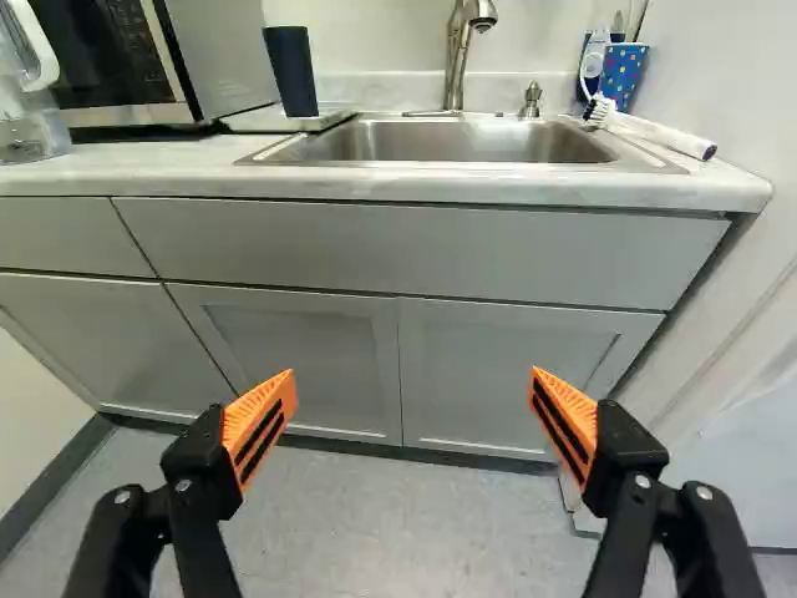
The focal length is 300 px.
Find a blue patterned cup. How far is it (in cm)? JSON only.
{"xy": [624, 62], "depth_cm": 63.7}
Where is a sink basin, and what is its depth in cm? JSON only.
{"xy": [364, 140], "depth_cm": 76.3}
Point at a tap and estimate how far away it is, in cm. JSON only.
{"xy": [471, 15], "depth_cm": 65.2}
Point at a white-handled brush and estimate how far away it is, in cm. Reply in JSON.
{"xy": [602, 112], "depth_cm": 57.2}
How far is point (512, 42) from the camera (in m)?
0.757
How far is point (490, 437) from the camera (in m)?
0.828
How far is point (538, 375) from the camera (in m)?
0.168
